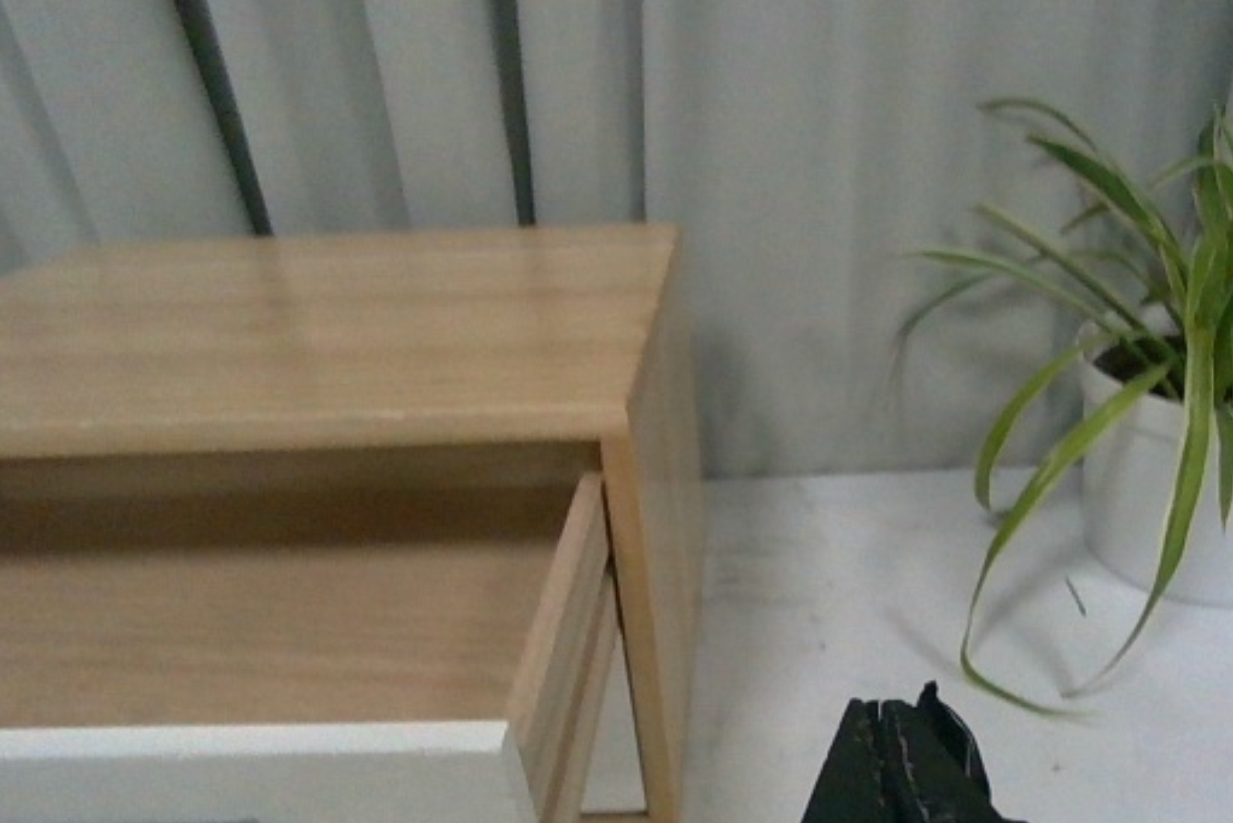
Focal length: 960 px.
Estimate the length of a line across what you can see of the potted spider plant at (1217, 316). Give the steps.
Real size ≈ 29.9 cm
Opposite edges: (1215, 111), (1222, 604)
Size in pixels = sqrt((1222 - 1215)^2 + (604 - 111)^2) = 493 px
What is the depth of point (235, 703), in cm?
32.7
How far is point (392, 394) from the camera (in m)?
0.342
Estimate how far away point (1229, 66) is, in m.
0.577
